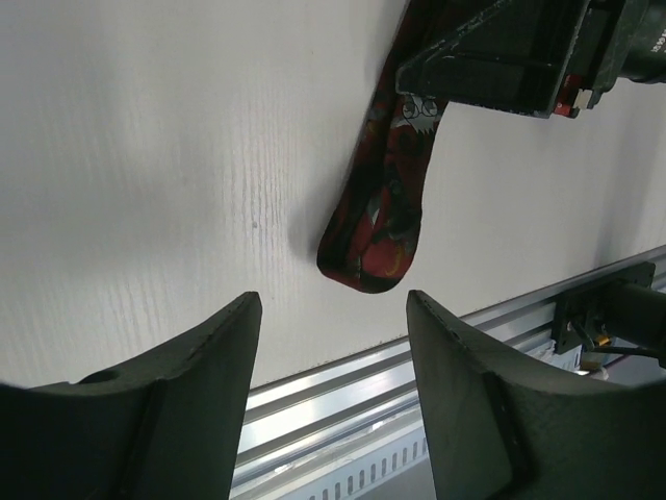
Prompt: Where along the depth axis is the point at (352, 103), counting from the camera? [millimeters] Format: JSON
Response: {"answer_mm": 238}

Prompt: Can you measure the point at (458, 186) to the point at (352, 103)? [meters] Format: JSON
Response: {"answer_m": 0.111}

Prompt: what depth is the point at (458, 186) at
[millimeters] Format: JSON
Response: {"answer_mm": 302}

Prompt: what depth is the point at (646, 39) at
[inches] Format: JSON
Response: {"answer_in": 7.8}

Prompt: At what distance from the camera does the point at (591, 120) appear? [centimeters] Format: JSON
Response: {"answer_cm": 37.4}

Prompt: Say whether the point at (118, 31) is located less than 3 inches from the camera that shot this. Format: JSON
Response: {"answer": false}

